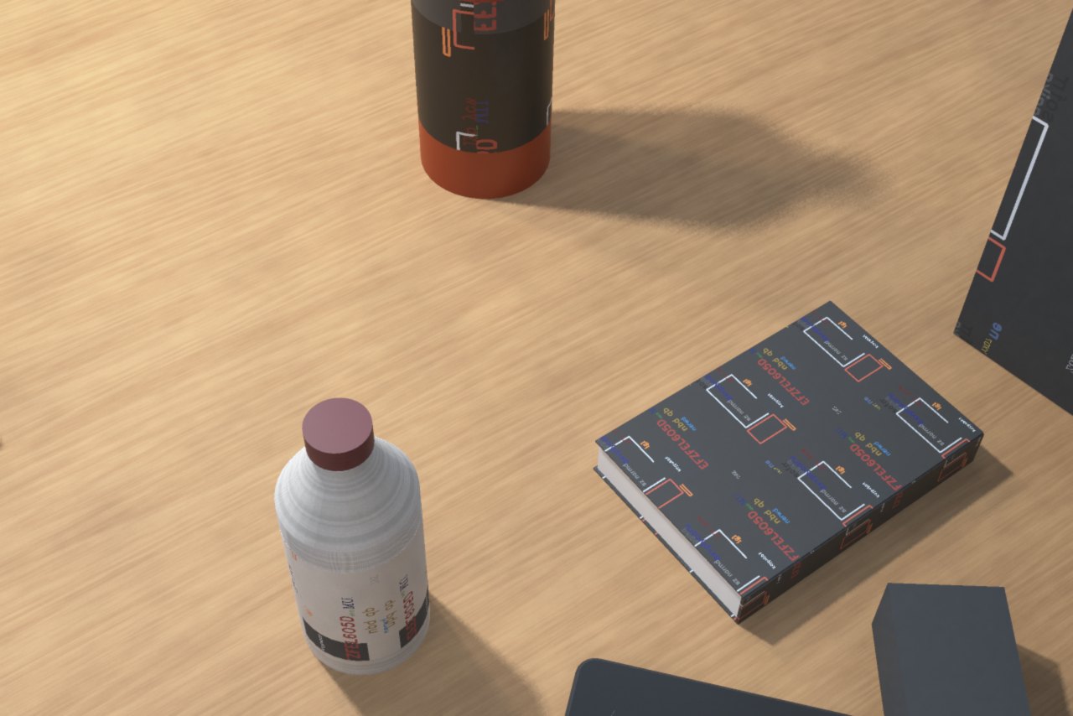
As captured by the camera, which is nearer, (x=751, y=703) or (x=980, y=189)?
(x=751, y=703)

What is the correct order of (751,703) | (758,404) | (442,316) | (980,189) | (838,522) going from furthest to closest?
(980,189), (442,316), (758,404), (838,522), (751,703)

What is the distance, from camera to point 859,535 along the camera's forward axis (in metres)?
0.760

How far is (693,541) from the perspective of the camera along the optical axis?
732mm

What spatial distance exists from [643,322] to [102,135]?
39.7 cm

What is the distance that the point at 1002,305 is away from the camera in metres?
0.818

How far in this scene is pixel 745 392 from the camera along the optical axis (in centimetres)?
79.6

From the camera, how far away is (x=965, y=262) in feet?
2.957

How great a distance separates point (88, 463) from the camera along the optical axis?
0.790 meters

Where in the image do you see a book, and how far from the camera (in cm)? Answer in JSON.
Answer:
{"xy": [785, 458], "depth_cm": 76.7}

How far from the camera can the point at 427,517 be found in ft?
2.528

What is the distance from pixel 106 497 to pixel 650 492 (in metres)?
0.297

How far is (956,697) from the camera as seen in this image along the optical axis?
66.2cm

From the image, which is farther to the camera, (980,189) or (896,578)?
(980,189)

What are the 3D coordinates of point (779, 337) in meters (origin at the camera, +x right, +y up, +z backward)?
(0.141, 0.012, -0.823)

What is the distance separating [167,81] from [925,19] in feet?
1.840

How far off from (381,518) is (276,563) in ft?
0.492

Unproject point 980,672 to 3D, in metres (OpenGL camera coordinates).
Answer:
(0.210, -0.149, -0.671)
